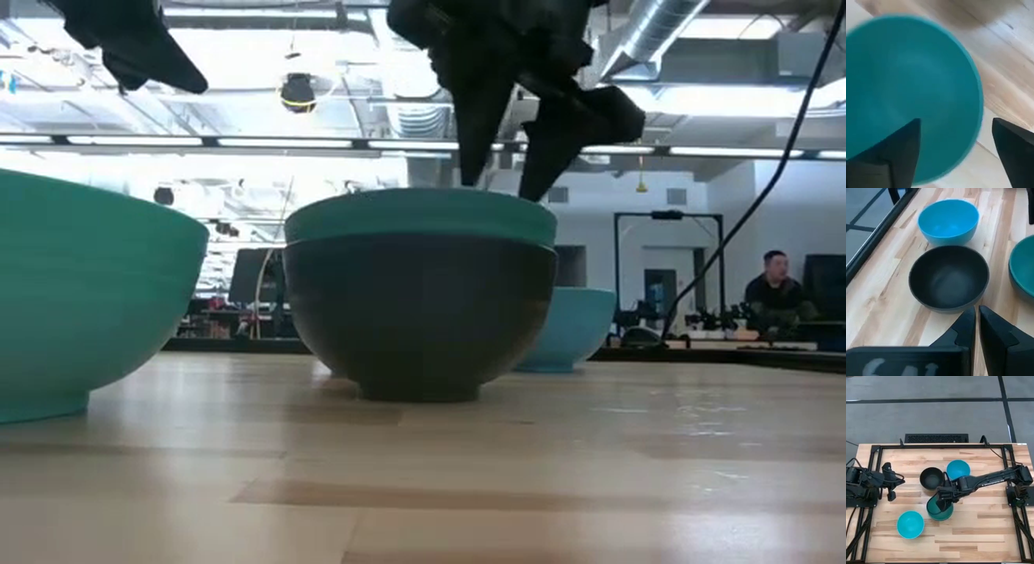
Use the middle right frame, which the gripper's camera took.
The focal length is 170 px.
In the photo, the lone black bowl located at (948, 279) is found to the left of the gripper.
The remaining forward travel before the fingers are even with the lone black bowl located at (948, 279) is 26 centimeters.
